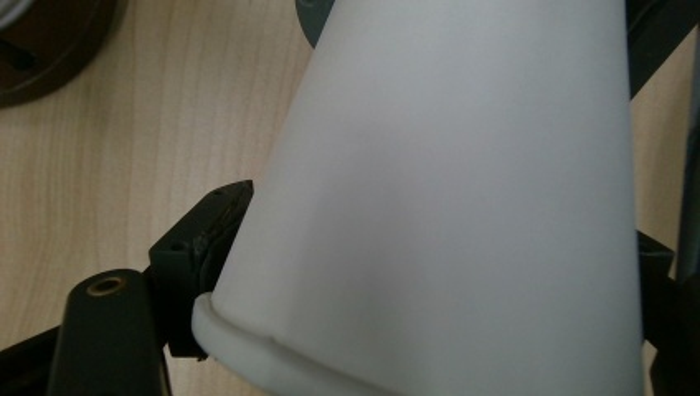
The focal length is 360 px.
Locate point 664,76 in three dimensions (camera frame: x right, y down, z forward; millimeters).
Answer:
(148, -57, 168)

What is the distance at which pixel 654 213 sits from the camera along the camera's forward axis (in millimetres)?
164

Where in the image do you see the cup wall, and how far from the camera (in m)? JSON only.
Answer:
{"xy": [461, 190], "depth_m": 0.051}

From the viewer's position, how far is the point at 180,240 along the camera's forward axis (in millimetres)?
66

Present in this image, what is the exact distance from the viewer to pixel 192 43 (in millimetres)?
149

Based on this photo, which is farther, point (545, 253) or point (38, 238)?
point (38, 238)

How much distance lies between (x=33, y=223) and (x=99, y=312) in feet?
0.409

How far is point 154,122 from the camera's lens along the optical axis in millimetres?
147

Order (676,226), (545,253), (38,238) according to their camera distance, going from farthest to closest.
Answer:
(676,226)
(38,238)
(545,253)

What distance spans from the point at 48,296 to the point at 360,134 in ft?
0.510

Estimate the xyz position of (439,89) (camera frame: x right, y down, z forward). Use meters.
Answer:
(0.014, -0.017, 0.056)

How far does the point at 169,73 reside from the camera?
0.148m

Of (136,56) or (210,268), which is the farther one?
(136,56)

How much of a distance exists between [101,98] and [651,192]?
245mm

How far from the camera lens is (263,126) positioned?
150 mm

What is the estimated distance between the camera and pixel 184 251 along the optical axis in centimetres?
6.3

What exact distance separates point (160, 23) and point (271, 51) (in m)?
0.047

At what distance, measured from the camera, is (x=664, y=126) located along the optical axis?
0.166 m
